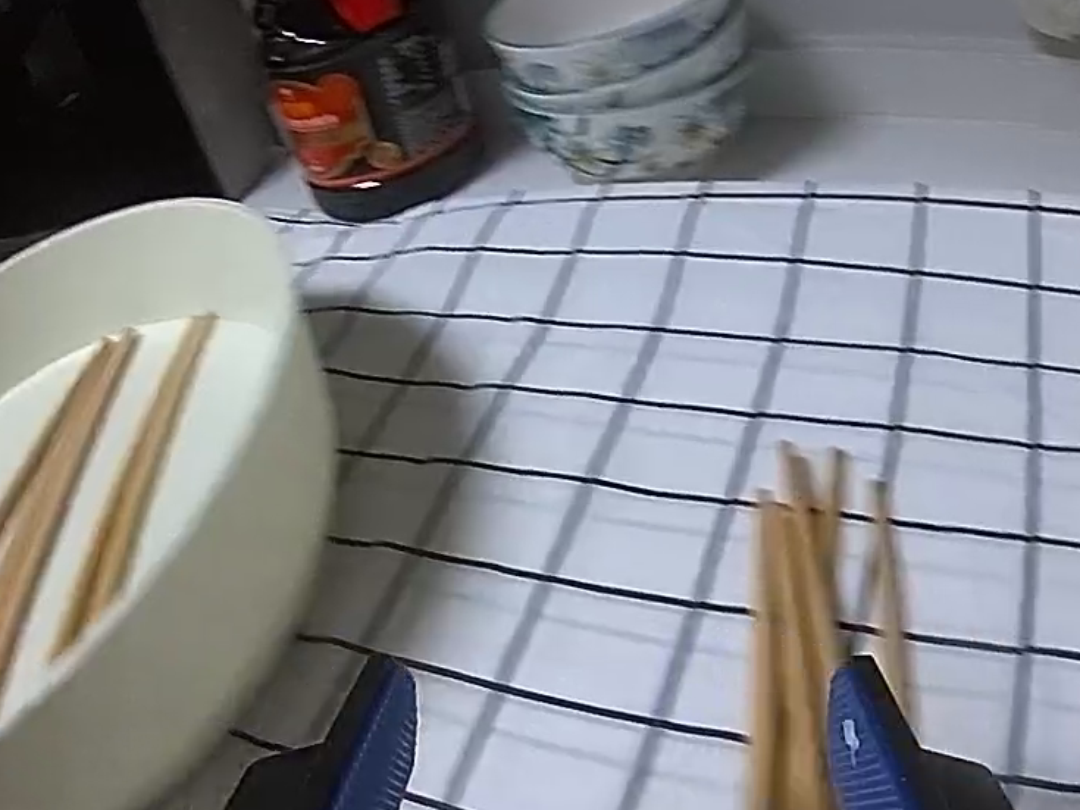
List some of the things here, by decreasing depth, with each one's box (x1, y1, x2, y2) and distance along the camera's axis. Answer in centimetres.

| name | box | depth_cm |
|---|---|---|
| white floral bowl | [504, 59, 751, 181] | 37.3 |
| white floral bowl | [504, 3, 749, 116] | 35.5 |
| wooden chopstick | [51, 313, 219, 657] | 27.0 |
| wooden chopstick | [871, 479, 917, 728] | 24.1 |

